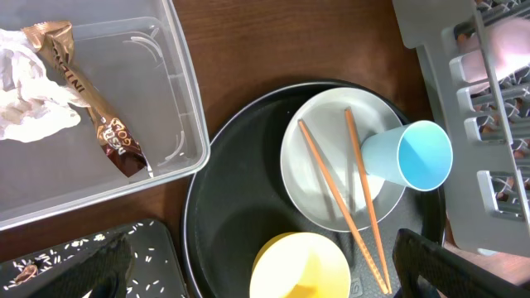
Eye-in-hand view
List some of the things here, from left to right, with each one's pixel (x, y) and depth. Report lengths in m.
crumpled white tissue: [33, 107]; 0.254 m
brown snack wrapper: [53, 40]; 0.252 m
clear plastic bin: [136, 53]; 0.314 m
black patterned tray: [156, 272]; 0.310 m
black round tray: [239, 201]; 0.335 m
yellow cup: [290, 265]; 0.339 m
white plate: [323, 114]; 0.360 m
wooden chopstick: [327, 176]; 0.352 m
wooden chopstick: [348, 112]; 0.365 m
light blue cup: [418, 156]; 0.325 m
gray plastic basket: [485, 122]; 0.333 m
pink object: [509, 40]; 0.313 m

